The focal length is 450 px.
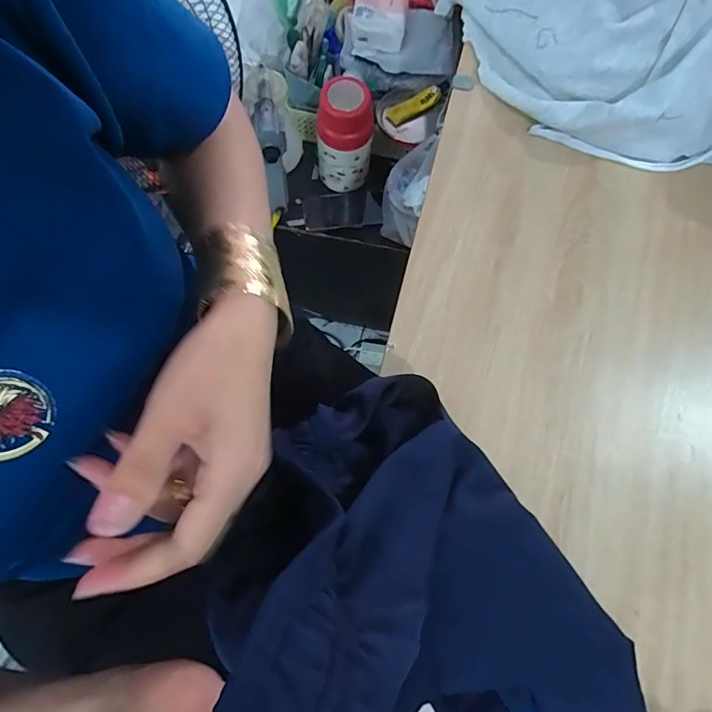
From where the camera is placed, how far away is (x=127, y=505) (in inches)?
6.50

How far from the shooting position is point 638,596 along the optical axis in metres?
0.37

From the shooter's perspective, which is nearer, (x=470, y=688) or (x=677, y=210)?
(x=470, y=688)

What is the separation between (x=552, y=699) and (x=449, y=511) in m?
0.15

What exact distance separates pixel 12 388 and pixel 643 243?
0.54 meters

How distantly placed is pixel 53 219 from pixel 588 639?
419mm

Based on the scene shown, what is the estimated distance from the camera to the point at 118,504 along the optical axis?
0.540 ft

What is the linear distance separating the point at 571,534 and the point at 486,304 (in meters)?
0.22

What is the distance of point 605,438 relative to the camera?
1.350 feet

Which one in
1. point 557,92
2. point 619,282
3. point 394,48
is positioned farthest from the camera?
point 394,48

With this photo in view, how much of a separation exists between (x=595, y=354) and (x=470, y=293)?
13.1 centimetres

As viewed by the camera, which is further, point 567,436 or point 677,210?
point 677,210

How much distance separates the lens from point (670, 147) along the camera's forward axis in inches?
18.96

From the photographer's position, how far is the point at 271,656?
5.98 inches

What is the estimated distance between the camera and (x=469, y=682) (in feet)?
0.99

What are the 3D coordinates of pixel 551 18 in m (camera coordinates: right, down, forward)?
(0.209, -0.360, 0.477)

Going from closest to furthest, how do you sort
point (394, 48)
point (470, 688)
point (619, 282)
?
point (470, 688) → point (619, 282) → point (394, 48)

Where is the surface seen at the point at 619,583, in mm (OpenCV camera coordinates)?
(219, 189, 370)

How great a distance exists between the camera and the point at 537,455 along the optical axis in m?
0.40

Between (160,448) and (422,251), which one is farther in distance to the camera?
(422,251)

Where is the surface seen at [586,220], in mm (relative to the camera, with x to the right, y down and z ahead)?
(246, -144, 475)

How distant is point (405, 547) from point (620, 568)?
0.21 metres

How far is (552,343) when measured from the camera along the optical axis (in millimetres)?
423
